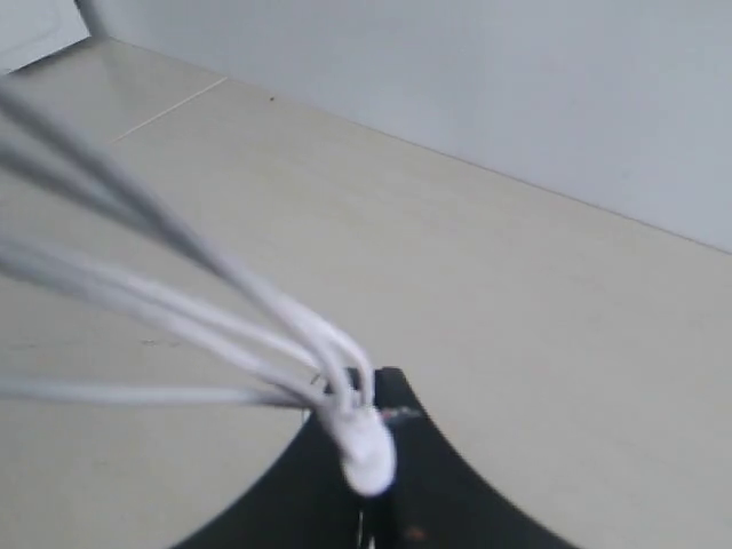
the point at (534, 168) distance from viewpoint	553 millimeters
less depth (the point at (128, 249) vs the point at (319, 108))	the point at (128, 249)
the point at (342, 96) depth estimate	688 millimeters
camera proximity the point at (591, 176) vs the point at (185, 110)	the point at (591, 176)
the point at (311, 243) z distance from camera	557 millimeters
